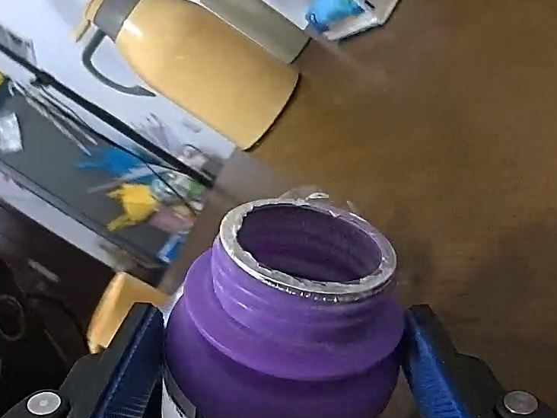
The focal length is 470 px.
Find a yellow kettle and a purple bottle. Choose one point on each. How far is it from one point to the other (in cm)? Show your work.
Yellow kettle: at (186, 54), depth ≈ 58.6 cm
Purple bottle: at (288, 318), depth ≈ 9.4 cm
Offset across the image ≈ 23.3 cm
Depth offset = 58.6 − 9.4 = 49.2 cm
Straight-line distance = √(offset across the image² + depth offset²) = √(23.3² + 49.2²) = 54.4 cm
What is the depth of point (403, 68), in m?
0.375
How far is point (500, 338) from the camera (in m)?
0.161
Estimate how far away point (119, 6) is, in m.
0.575
